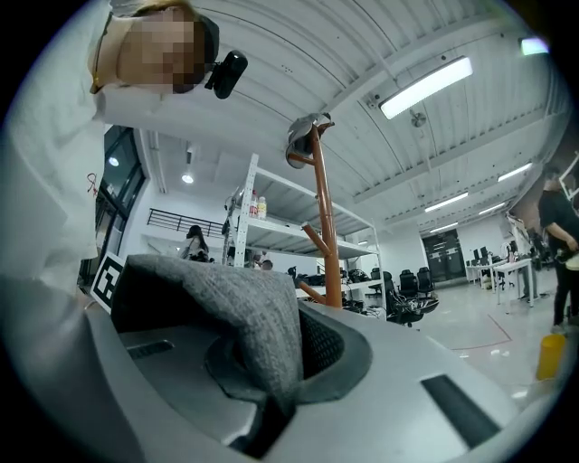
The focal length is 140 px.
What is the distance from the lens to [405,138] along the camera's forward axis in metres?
1.449

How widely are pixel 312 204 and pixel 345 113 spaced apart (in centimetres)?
126.2

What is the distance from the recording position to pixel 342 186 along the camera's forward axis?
270.2 centimetres

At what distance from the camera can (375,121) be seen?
1.326 metres

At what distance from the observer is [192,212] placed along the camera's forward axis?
5.327 m

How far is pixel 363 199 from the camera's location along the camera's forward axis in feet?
9.367

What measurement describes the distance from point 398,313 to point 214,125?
3622mm

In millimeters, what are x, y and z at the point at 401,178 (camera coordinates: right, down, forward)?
(2124, -1057, 2144)

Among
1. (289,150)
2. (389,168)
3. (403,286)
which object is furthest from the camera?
(403,286)

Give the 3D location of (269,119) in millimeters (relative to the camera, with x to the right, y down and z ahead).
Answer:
(-294, -1420, 1413)

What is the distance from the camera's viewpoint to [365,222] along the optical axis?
181.7cm

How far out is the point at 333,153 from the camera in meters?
1.925

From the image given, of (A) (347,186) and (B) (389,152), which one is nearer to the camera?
(B) (389,152)

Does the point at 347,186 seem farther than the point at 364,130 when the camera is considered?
Yes

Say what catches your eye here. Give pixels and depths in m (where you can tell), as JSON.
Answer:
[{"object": "coat rack", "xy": [325, 236]}, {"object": "grey felt bag", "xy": [226, 307]}, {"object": "cap", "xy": [303, 136], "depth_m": 0.352}]

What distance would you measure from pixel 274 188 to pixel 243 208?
1.511 feet

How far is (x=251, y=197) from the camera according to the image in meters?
0.826

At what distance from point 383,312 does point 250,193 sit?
209.0cm
